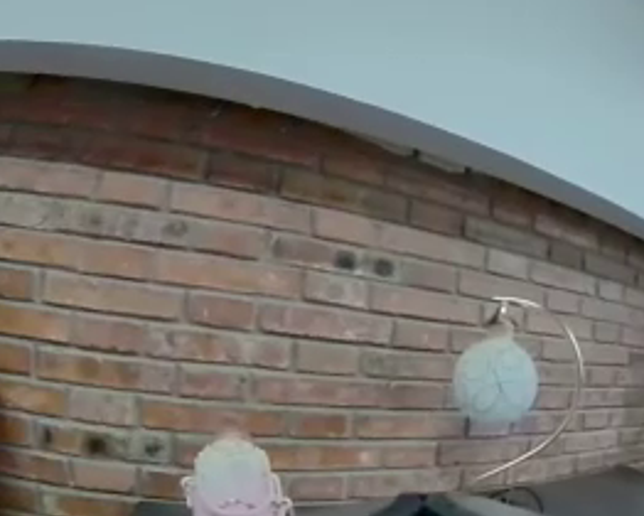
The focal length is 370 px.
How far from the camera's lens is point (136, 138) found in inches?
24.42

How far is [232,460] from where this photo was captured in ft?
1.392

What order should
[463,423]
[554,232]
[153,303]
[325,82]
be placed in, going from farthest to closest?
[554,232], [463,423], [153,303], [325,82]

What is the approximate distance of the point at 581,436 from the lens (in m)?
0.692

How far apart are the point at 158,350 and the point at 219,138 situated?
1.167 ft

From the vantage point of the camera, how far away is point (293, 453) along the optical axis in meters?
0.588

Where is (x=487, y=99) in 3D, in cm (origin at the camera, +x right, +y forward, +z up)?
(27.8, 60.0, 29.3)

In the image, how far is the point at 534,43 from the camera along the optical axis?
0.649 meters

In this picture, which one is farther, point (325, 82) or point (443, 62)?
point (443, 62)

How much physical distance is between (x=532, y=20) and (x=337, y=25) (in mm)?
444

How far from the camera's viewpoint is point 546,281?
731mm

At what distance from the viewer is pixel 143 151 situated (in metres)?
0.620

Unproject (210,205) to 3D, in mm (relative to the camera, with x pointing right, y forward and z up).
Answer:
(-183, 627, 87)

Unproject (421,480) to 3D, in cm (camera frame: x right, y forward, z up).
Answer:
(17.5, 61.6, -42.9)

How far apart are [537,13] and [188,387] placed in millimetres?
1005

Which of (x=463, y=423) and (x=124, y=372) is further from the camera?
(x=463, y=423)

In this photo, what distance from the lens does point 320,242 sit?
651 mm

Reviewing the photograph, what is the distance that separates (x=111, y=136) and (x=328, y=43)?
378 mm

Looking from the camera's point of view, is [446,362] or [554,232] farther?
[554,232]

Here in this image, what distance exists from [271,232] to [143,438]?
39.3 cm

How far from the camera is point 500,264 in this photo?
713 millimetres

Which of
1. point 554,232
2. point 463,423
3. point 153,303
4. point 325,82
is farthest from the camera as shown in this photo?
point 554,232

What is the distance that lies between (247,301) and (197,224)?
0.479 ft
